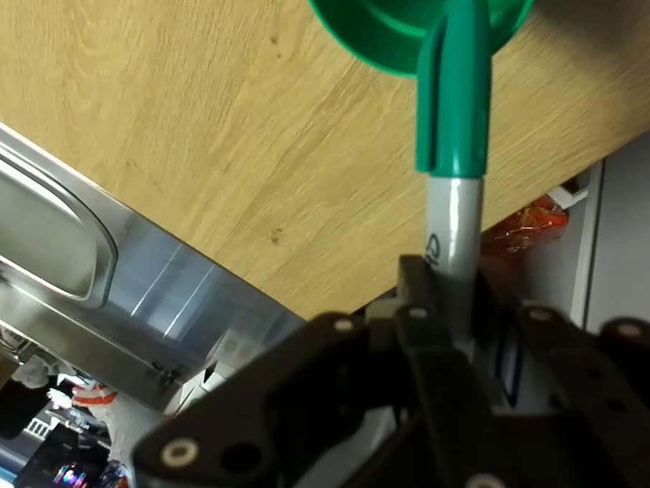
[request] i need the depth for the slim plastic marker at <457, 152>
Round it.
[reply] Close to 14 centimeters.
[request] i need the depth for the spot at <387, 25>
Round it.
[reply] Close to 19 centimeters.
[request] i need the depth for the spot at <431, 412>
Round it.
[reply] Close to 9 centimeters.
